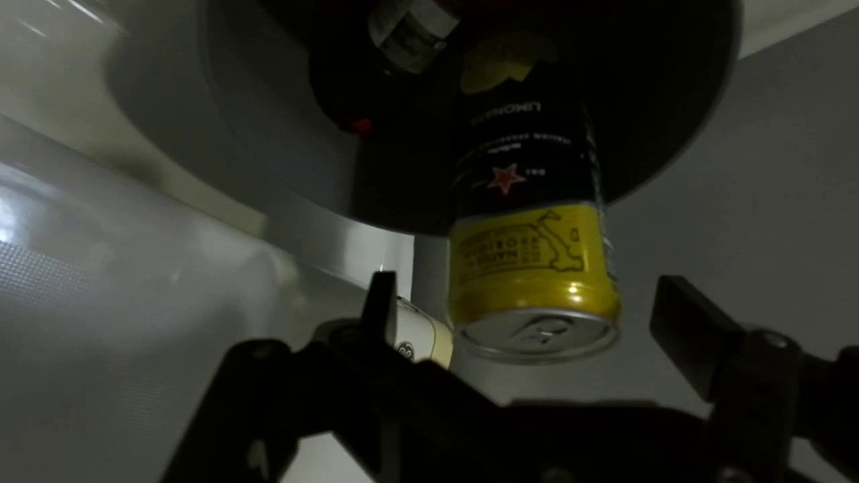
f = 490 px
- Longest side of the can near [535, 299] — how long?
- 12.6 centimetres
- how wide would u say the can near [535, 299] is
- 5.1 centimetres
- Need depth of the can near [535, 299] from the camera.
- 14.3 centimetres
